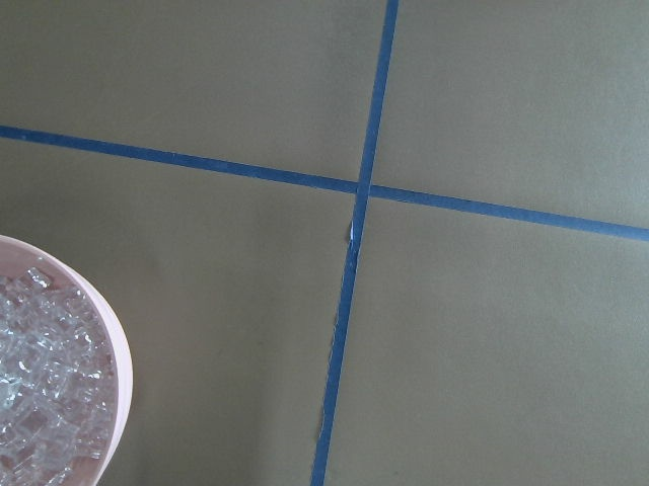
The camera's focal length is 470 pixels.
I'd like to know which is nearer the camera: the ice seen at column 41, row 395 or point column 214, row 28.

the ice seen at column 41, row 395

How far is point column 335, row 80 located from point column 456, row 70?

10.8 cm

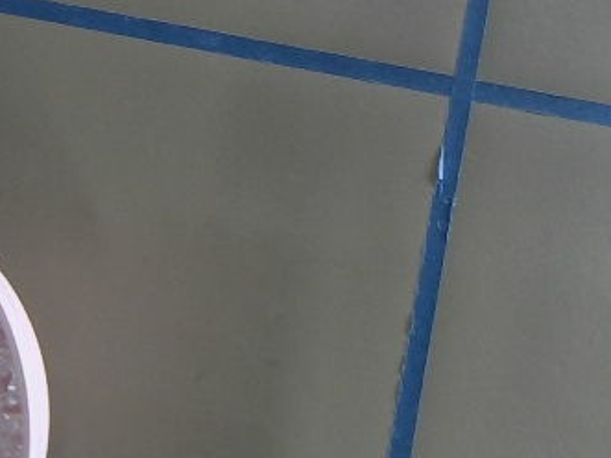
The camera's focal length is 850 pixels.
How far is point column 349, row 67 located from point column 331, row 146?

3.9 cm

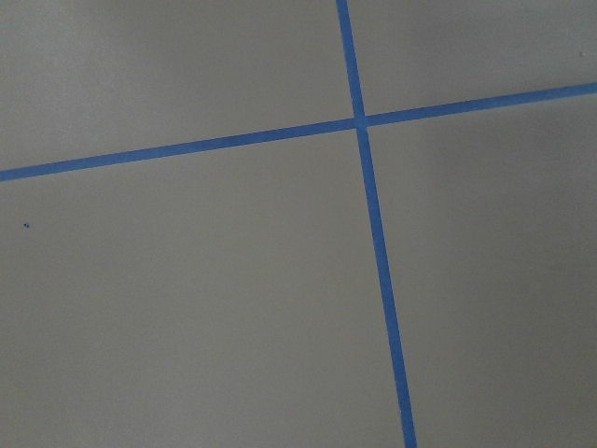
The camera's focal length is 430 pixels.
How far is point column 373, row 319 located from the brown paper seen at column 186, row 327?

16.8 cm

